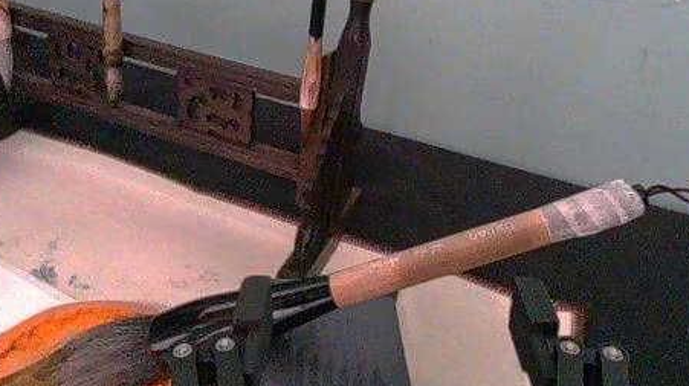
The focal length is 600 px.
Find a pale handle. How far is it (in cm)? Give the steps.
Location: (593, 211)
Opposite edges: (332, 296), (639, 195)
Apparent size = √((639 - 332)² + (296 - 195)²) = 323 px
True size ≈ 11.4 cm
Distance from the camera = focal length × true size / apparent size = 600 × 11.4 / 323 = 21.2 cm
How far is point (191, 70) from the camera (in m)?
0.34
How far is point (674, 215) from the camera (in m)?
0.44
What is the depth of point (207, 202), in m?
0.39
